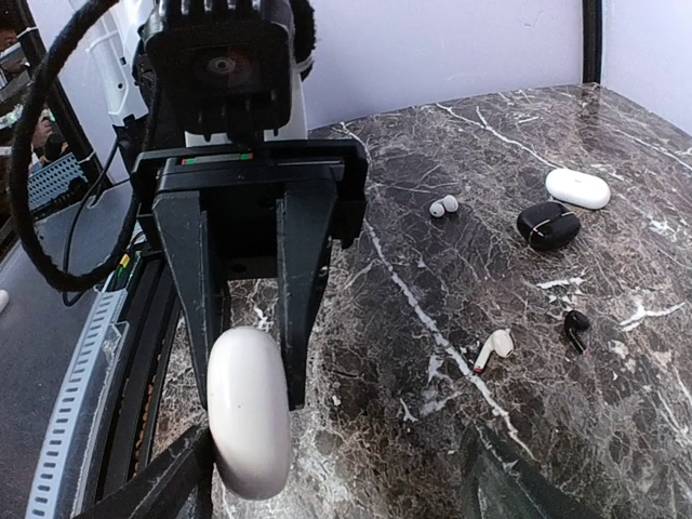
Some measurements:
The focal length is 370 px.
Query: From the camera's point of view, which is nearer: the white buds located at <441, 205> or the point at <465, 137>?
Result: the white buds located at <441, 205>
Query: What distance is the point at <464, 238> from the camera at?
Result: around 30.8 centimeters
Query: Depth reading at the point at <597, 167>?
Result: around 34.2 centimeters
Query: If I'm looking through this camera, how far away is the point at <58, 138>?
Result: around 64.9 centimeters
